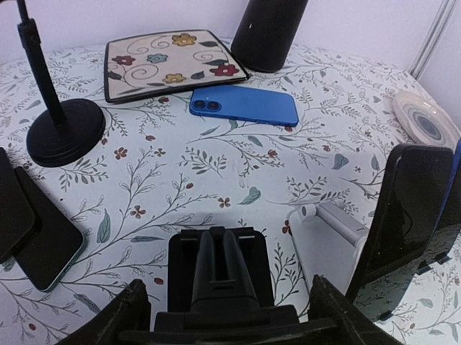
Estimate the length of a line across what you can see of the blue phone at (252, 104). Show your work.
True span: about 14.4 cm
Endpoints: (193, 97), (296, 110)
Span in pixels = sqrt((296 - 193)^2 + (110 - 97)^2) = 104 px
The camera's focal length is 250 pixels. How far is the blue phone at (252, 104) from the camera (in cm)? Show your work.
Depth = focal length * true span / span in pixels = 250 * 14.4 / 104 = 34.6 cm
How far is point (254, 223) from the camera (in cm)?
22.6
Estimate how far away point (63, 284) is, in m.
0.164
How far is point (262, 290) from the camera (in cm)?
14.8
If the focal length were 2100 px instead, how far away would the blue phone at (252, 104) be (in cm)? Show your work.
Depth = focal length * true span / span in pixels = 2100 * 14.4 / 104 = 290.8 cm
